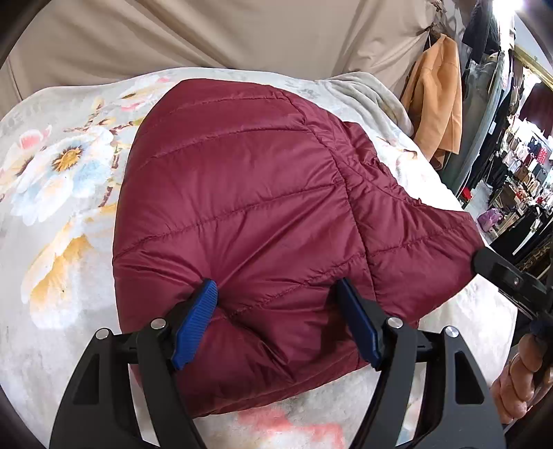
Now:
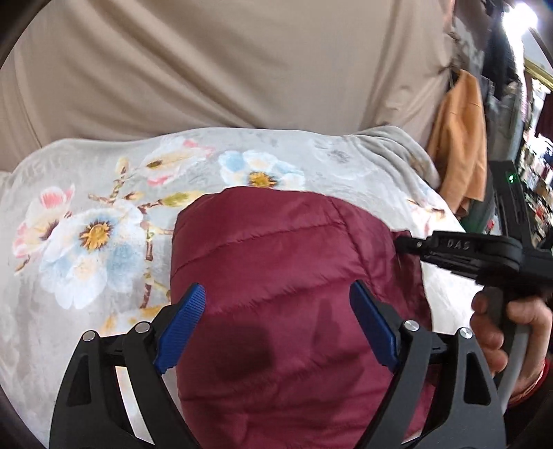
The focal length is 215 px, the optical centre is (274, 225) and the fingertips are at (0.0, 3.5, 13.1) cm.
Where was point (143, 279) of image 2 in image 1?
[106, 183]
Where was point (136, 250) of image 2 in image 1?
[103, 163]
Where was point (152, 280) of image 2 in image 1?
[114, 183]
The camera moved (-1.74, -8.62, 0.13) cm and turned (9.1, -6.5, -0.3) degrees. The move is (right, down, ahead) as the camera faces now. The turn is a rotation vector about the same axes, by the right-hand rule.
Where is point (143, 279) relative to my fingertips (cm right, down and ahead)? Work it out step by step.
Match in image 1: (106, 183)
Lens distortion: too large to triangulate
Depth by eye ≈ 22.7 cm
Right of the camera ≈ -16.4 cm
Down from the camera ≈ 6.8 cm
From the fingertips = (right, down, depth) − fingertips = (-16.4, 6.8, 22.7) − (0.0, 3.5, 13.1) = (-16.4, 3.3, 9.6) cm
If I closed now, would that point be between the fingertips? no
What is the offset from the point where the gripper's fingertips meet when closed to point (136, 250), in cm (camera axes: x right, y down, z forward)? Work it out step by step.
Match in image 1: (103, 163)
Lens distortion: too large to triangulate
Depth by eye ≈ 25.3 cm
Right of the camera ≈ -19.2 cm
Down from the camera ≈ 3.6 cm
From the fingertips = (right, down, depth) − fingertips = (-19.2, 3.6, 25.3) − (0.0, 3.5, 13.1) = (-19.2, 0.1, 12.2) cm
If I closed now, would that point be between the fingertips? no
